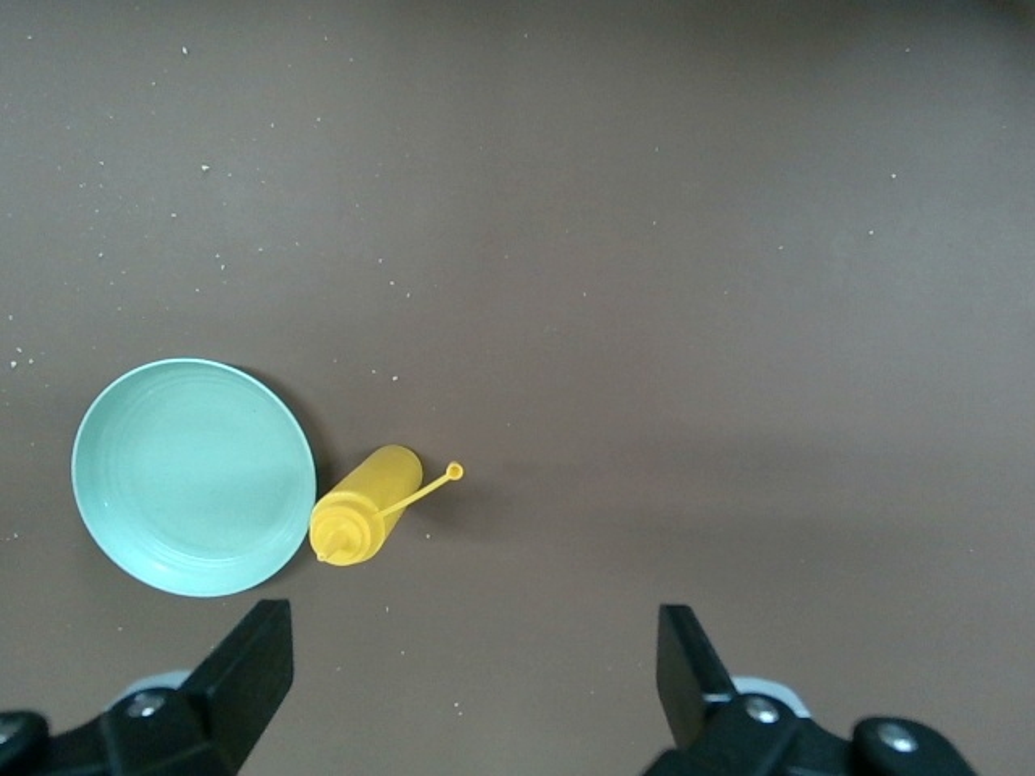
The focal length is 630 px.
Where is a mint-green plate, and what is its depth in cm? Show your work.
Pixel: (191, 461)
Endpoints: (73, 477), (314, 477)
Apparent size = 314 - 73 = 241 px
Physical size: about 19.5 cm
Distance from the camera = focal length * physical size / apparent size = 630 * 19.5 / 241 = 51.0 cm
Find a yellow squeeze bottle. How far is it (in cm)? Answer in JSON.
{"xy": [353, 518], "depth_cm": 37.8}
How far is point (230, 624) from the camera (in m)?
0.545
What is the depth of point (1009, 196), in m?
0.491
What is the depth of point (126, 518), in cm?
51.9
